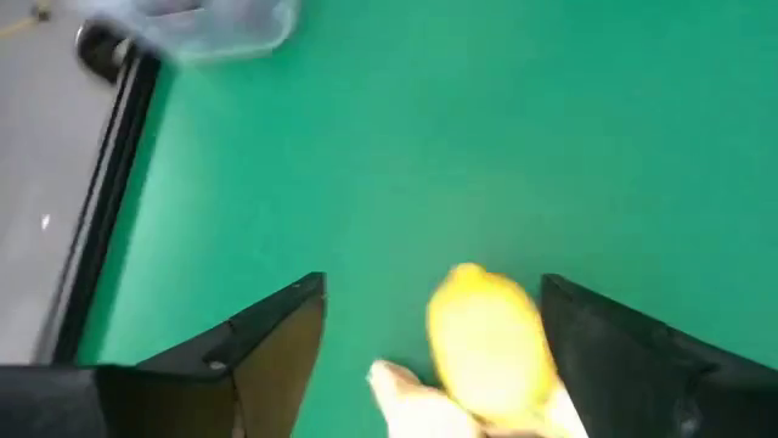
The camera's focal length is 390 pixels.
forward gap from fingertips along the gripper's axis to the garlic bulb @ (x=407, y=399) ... 5.3 centimeters.
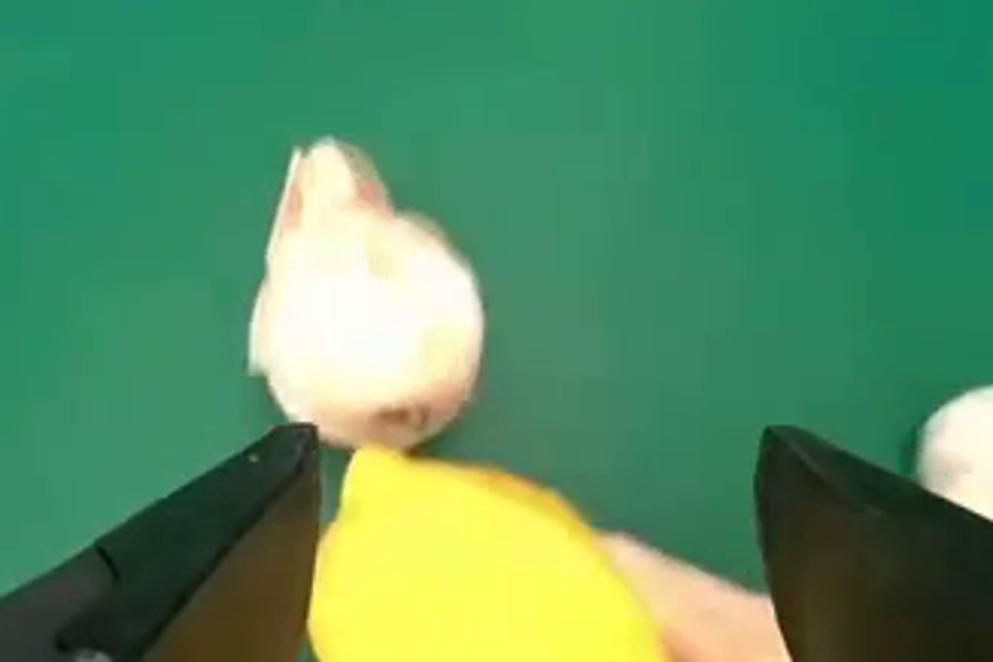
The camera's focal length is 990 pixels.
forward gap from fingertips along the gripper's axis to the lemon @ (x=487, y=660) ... 1.8 centimeters.
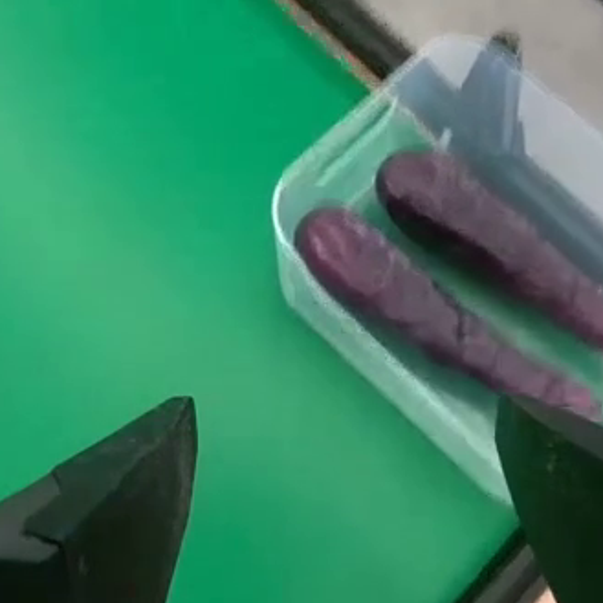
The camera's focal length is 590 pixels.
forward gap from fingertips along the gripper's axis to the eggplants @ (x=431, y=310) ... 16.5 centimeters.
